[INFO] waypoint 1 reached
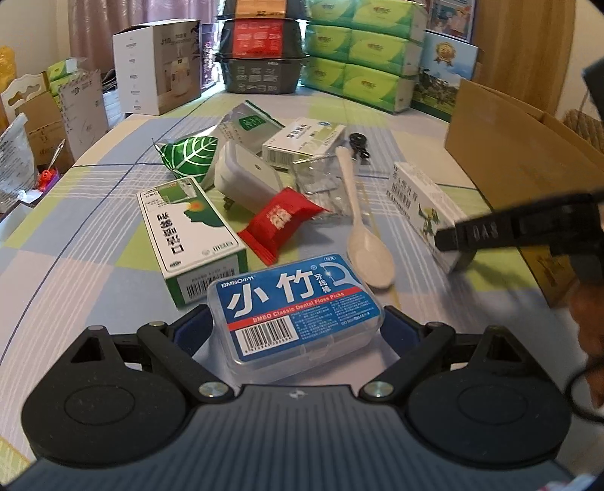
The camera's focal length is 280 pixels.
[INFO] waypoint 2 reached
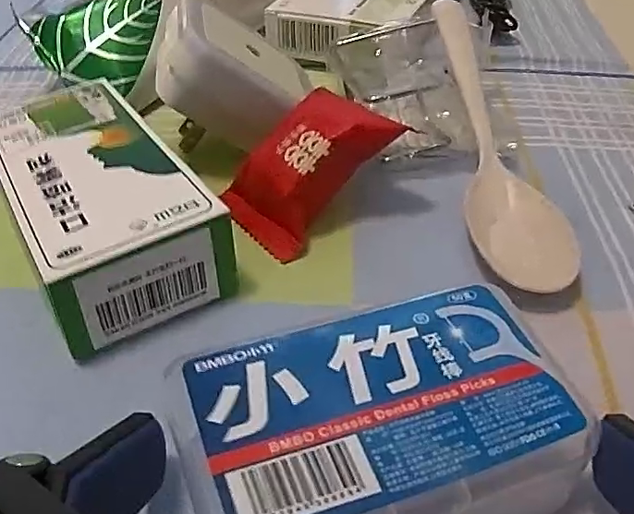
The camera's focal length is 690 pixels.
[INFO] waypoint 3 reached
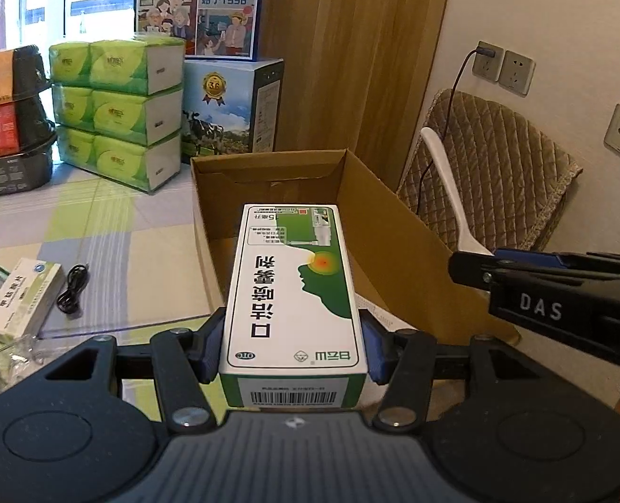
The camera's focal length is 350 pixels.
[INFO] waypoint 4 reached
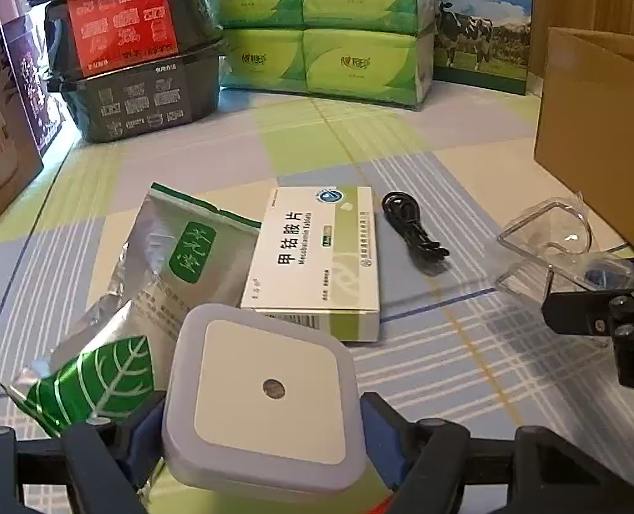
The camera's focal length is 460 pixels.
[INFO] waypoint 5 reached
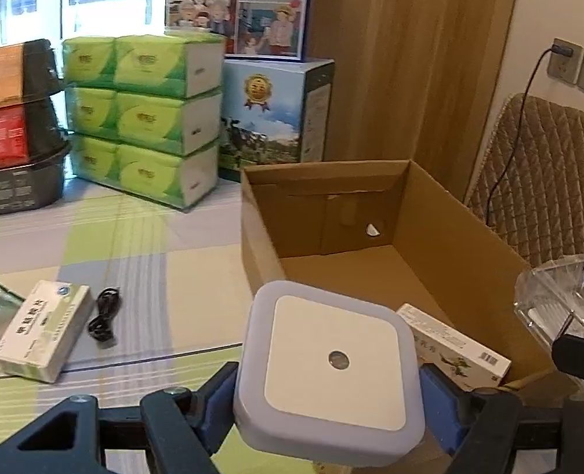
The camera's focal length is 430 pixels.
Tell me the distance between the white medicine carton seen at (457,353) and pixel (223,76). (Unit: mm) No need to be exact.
513 mm
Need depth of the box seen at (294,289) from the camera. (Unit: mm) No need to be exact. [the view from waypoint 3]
153 mm
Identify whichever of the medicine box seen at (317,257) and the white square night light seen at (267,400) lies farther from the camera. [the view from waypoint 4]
the medicine box
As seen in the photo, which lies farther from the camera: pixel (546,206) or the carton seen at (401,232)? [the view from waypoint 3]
pixel (546,206)
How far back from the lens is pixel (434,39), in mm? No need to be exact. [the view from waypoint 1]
454 mm
